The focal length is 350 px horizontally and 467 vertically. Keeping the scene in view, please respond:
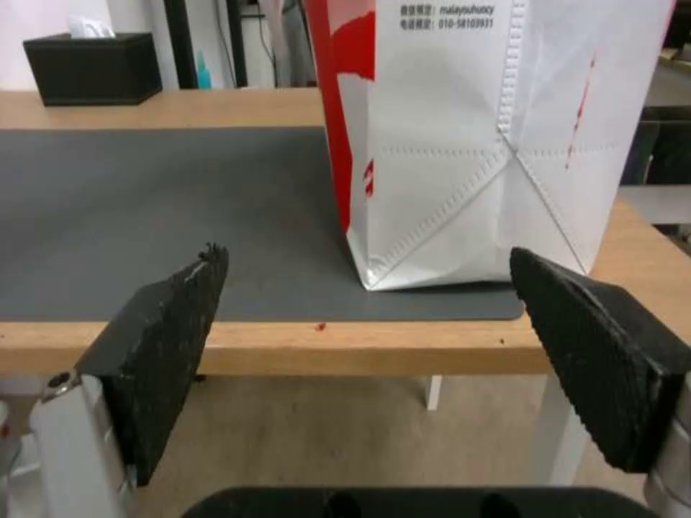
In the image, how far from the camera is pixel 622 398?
7.9cm

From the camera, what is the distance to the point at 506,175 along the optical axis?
0.852 feet

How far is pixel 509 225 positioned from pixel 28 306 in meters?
0.409

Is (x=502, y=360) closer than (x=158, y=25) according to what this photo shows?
Yes

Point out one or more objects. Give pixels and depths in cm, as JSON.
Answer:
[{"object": "bag", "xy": [446, 144], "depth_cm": 25.2}]

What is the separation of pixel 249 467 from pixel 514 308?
960mm

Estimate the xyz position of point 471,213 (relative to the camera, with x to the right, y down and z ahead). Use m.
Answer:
(0.096, -0.025, 0.271)

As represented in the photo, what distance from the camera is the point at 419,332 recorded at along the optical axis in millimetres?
275

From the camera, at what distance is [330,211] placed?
401 millimetres

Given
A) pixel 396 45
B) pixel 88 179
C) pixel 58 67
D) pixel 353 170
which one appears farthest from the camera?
pixel 58 67

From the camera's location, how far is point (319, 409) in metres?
1.159

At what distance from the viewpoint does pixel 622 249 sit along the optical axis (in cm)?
34.9

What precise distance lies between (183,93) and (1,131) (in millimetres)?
316

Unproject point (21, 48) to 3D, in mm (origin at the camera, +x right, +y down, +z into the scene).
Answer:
(-747, -355, 795)

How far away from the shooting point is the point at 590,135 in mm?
252

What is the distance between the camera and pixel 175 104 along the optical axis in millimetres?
719

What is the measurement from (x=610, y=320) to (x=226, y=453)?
115.4cm

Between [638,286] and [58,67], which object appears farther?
[58,67]
